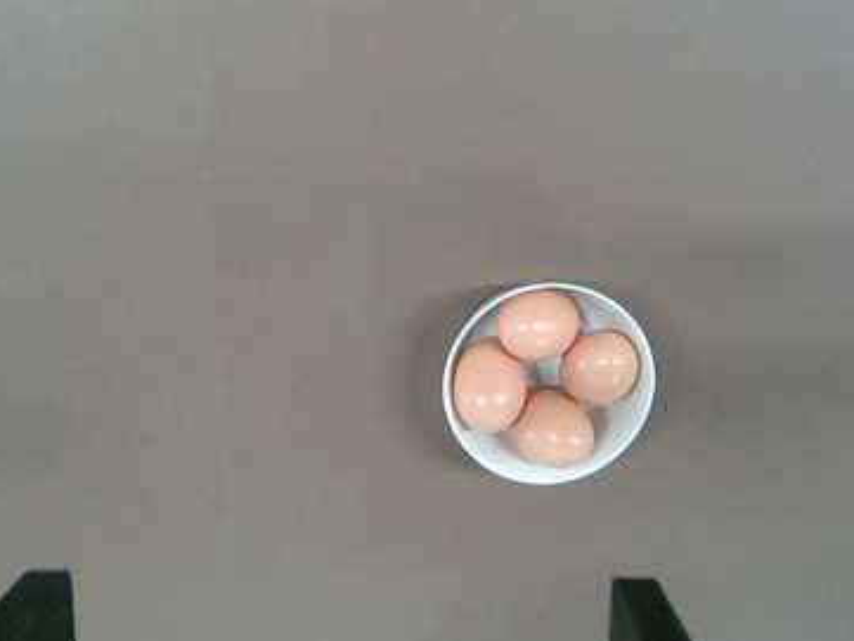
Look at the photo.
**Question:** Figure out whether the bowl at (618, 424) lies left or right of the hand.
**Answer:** right

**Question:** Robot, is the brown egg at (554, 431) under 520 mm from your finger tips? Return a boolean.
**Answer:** true

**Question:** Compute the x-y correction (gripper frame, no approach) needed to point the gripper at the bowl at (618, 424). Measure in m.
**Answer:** 0.133 m right and 0.073 m down

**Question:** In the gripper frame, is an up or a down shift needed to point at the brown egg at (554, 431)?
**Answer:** down

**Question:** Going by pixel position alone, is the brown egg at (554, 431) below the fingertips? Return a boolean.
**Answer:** false

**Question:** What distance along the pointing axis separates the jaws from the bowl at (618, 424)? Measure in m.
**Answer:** 0.351 m

